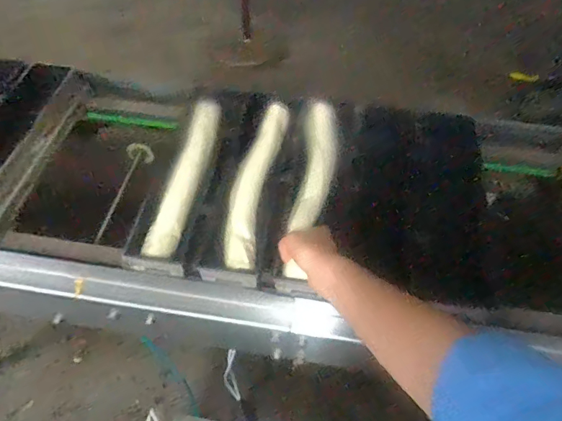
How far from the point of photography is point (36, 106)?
2.623 ft

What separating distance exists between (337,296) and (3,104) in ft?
2.28

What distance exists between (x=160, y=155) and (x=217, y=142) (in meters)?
0.23

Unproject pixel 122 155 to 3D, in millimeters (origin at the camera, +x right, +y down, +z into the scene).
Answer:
(-341, -119, 937)

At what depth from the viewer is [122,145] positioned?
0.93 m

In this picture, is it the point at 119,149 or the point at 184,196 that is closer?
the point at 184,196

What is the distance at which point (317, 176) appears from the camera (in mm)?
700

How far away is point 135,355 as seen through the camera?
1.33 meters

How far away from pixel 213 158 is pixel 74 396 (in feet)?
3.31

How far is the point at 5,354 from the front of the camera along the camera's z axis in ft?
4.49

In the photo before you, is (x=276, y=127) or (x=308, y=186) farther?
(x=276, y=127)

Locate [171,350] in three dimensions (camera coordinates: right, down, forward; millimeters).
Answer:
(-329, 424, 1305)

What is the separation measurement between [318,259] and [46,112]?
1.933 feet

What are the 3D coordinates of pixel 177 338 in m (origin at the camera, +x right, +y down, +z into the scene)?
(-0.312, 0.387, 1.304)

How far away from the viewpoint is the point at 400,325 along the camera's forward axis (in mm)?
442

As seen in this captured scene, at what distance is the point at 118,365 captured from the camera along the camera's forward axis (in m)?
1.34

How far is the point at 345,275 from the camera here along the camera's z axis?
0.51m

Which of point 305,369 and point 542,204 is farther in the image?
point 305,369

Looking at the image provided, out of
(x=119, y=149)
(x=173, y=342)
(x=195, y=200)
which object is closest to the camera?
(x=195, y=200)

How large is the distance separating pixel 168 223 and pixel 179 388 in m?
0.82

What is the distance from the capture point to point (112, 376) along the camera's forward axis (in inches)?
52.40

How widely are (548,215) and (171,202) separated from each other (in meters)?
0.52

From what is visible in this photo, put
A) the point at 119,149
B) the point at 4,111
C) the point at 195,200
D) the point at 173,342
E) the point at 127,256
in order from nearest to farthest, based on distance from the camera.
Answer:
the point at 127,256, the point at 195,200, the point at 4,111, the point at 119,149, the point at 173,342
